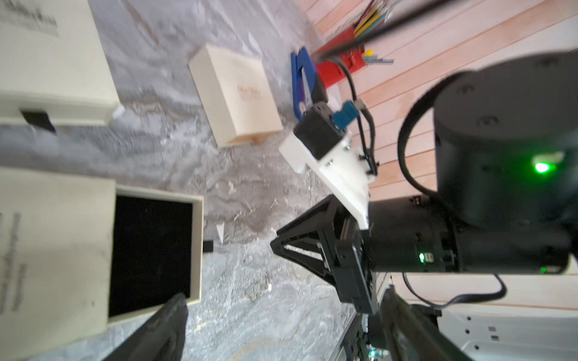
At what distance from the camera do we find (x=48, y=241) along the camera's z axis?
9.5 cm

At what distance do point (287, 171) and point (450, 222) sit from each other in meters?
0.23

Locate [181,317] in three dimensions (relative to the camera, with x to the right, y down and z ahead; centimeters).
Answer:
(-4.5, 5.4, 8.8)

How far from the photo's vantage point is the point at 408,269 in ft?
0.47

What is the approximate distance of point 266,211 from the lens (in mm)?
268

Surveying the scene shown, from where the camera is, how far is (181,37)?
0.22m

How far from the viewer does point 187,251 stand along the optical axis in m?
0.16

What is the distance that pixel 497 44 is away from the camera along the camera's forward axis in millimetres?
507

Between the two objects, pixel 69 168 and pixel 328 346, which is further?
pixel 328 346

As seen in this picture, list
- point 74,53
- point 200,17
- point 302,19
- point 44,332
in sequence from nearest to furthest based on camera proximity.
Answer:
1. point 44,332
2. point 74,53
3. point 200,17
4. point 302,19

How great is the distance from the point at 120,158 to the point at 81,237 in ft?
0.23

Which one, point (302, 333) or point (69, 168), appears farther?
point (302, 333)

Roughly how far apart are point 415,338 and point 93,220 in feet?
0.51

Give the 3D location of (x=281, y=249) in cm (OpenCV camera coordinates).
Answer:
(-0.2, 6.2, 20.7)

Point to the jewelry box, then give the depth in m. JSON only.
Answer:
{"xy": [56, 250], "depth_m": 0.097}

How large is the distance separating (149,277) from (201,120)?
14.9cm

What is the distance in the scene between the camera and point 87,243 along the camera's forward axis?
0.10 metres

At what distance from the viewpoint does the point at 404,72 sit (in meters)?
0.62
